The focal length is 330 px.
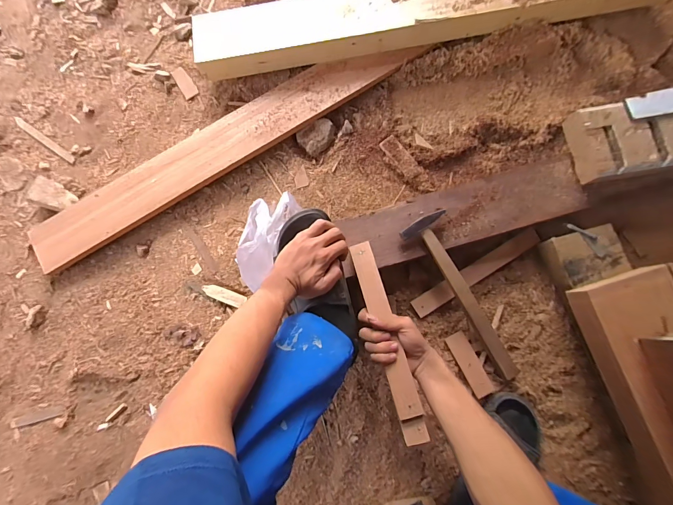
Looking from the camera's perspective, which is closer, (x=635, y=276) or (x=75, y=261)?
(x=635, y=276)

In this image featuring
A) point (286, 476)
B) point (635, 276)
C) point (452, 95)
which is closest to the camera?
point (286, 476)

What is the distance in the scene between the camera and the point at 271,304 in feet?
1.485

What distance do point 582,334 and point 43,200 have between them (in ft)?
3.602

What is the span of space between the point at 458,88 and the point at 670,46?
488 mm

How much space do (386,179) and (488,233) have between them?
0.240m

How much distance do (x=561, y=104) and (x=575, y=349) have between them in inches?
20.85

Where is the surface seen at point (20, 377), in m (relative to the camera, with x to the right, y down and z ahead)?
(-0.633, 0.251, 0.655)

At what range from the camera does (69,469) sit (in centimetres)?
61.2

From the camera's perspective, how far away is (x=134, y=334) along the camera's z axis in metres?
0.665

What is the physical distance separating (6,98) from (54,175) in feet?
0.883

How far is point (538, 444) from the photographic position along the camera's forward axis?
23.32 inches

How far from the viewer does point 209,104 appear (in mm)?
774

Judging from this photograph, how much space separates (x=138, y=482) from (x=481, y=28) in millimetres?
947

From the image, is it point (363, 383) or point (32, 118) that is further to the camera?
point (32, 118)

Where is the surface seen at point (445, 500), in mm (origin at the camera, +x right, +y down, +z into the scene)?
(192, 438, 581)

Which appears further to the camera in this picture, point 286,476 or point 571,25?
point 571,25

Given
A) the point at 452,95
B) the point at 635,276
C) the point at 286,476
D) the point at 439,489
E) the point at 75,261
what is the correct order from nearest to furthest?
the point at 286,476, the point at 635,276, the point at 439,489, the point at 75,261, the point at 452,95

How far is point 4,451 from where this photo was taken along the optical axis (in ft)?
2.045

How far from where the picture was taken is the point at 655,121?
58.9cm

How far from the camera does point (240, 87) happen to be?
0.780 metres

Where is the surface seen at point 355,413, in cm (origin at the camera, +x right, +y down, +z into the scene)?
(3.7, 30.7, 62.6)

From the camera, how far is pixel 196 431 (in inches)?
10.52
